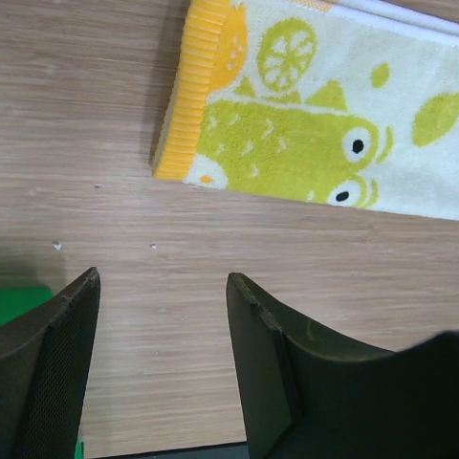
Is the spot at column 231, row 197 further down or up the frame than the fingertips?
up

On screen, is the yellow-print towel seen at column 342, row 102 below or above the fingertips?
above

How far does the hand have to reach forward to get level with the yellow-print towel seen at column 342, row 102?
12.1 centimeters

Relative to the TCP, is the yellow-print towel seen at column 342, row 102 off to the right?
yes

